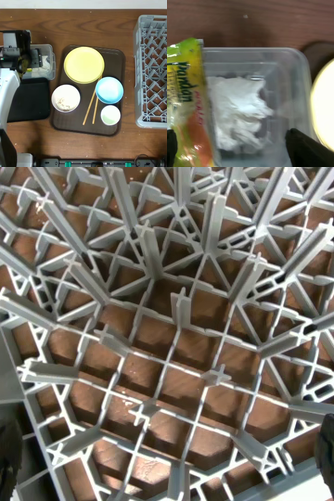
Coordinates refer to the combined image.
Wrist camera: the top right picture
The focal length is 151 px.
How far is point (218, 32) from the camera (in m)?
0.270
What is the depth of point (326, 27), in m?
0.270
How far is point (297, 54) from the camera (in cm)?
25.1
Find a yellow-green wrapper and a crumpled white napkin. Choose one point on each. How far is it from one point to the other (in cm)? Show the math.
Yellow-green wrapper: at (185, 102), depth ~ 13.4 cm
Crumpled white napkin: at (238, 113), depth ~ 21.5 cm
Gap in the image plane ~ 5.8 cm
Depth gap = 21.5 - 13.4 = 8.1 cm
Distance = sqrt(gap in the image plane**2 + depth gap**2) = sqrt(5.8**2 + 8.1**2) = 10.0 cm
